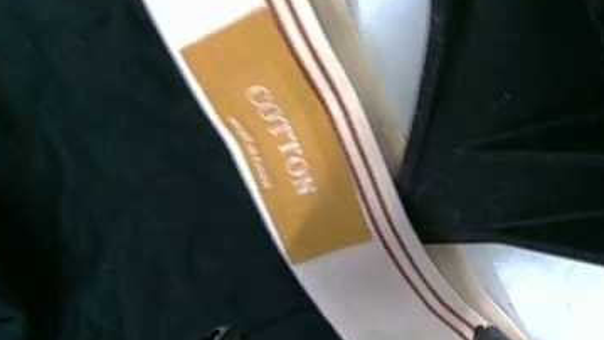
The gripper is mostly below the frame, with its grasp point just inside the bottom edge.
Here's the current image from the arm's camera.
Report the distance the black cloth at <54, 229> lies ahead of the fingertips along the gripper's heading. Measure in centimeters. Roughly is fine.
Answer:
Roughly 3 cm.
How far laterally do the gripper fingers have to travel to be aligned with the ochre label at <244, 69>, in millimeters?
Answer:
Maybe 25 mm to the left.
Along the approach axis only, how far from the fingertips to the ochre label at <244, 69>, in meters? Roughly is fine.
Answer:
Something like 0.04 m.
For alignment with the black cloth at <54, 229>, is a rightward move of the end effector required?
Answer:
No.
